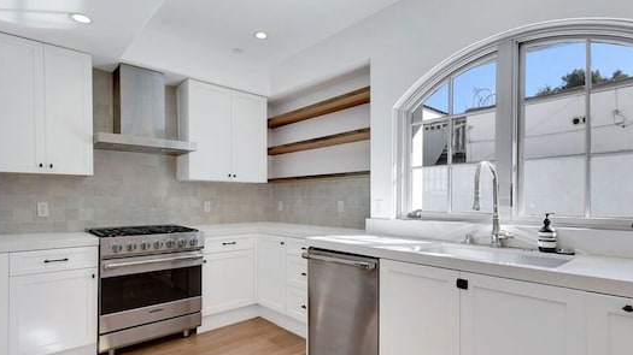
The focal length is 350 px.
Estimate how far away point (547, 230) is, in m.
1.874
